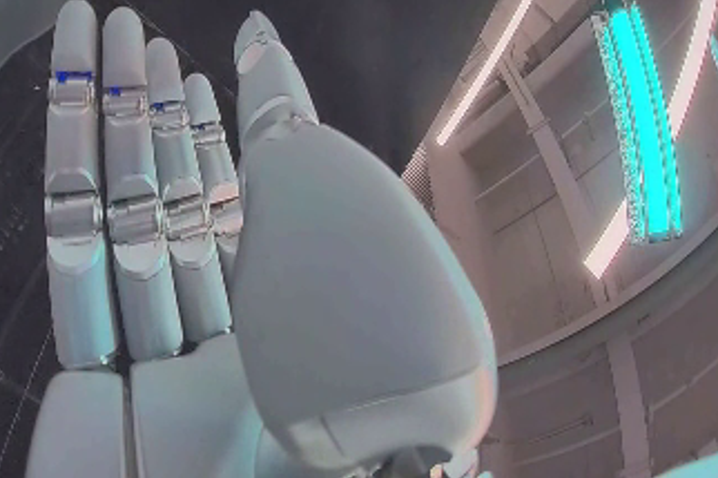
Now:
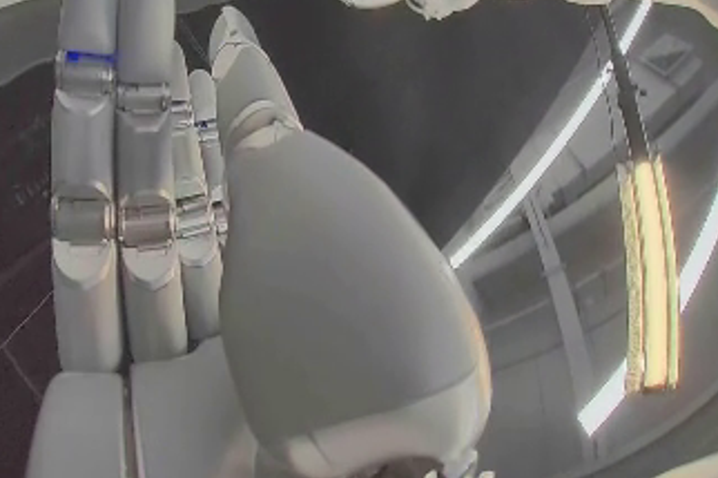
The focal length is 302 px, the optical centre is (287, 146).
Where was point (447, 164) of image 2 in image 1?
[415, 47]
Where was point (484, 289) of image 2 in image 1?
[473, 157]
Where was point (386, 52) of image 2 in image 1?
out of view
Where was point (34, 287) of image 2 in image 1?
[37, 323]
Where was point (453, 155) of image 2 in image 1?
[420, 36]
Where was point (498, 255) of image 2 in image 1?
[481, 123]
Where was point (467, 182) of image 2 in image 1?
[438, 60]
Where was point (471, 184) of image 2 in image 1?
[443, 61]
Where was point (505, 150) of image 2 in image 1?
[472, 20]
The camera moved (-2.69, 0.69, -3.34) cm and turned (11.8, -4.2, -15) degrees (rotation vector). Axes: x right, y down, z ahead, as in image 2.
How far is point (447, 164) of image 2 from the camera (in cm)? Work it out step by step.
Same point in image 1: (415, 47)
Lens distortion: too large to triangulate
Depth by eye ≈ 102.7 cm
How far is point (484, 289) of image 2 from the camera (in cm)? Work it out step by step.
Same point in image 1: (473, 157)
Lens distortion: too large to triangulate
Depth by eye ≈ 243.1 cm
